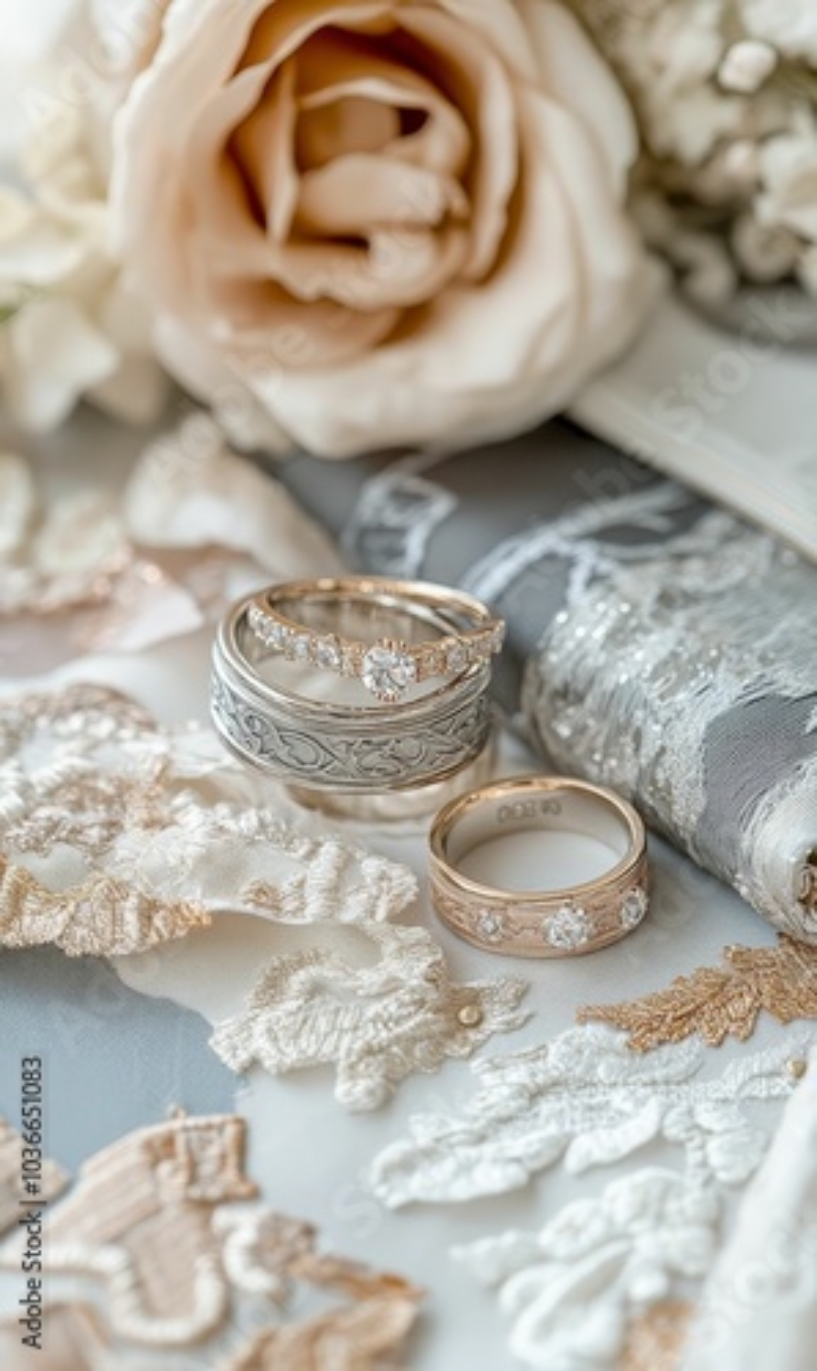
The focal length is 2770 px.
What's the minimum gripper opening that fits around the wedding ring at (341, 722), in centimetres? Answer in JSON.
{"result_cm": 2.3}

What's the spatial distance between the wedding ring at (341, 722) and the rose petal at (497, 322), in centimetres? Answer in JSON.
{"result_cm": 4.5}

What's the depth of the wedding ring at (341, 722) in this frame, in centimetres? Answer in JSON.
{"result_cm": 22.3}

